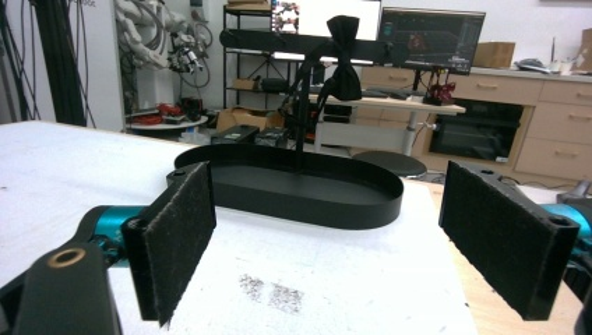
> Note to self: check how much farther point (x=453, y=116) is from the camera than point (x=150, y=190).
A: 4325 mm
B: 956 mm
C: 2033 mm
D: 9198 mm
C
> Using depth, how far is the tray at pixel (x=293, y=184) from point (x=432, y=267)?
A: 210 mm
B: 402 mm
A
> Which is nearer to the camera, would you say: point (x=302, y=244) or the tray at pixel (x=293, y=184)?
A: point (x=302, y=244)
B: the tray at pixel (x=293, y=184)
A
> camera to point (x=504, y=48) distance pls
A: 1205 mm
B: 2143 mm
B
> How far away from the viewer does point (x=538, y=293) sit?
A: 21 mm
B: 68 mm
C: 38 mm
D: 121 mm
B
